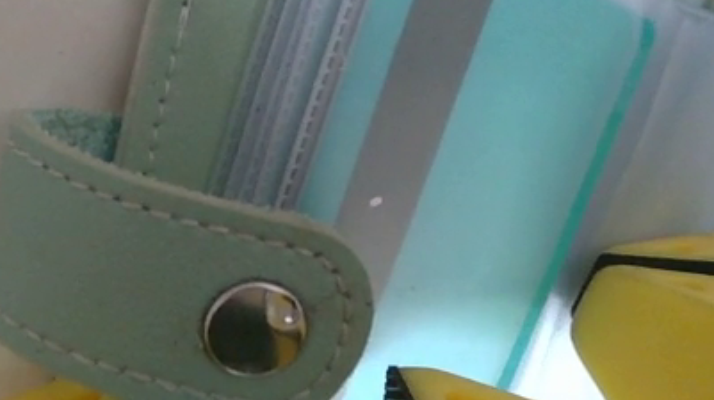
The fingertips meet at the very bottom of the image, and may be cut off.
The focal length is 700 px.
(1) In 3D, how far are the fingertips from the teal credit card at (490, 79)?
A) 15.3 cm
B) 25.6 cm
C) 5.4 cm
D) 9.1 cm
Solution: C
